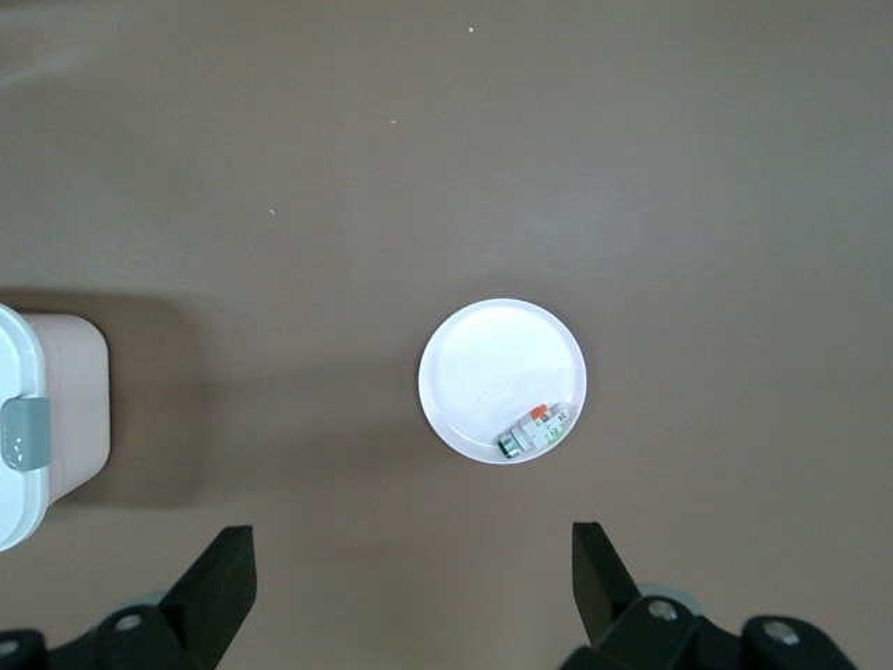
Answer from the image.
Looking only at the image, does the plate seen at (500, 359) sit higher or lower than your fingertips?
Higher.
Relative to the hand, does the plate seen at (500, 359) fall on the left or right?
Right.
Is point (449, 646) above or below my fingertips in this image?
Below.
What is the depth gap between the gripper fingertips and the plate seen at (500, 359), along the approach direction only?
44.4 centimeters.
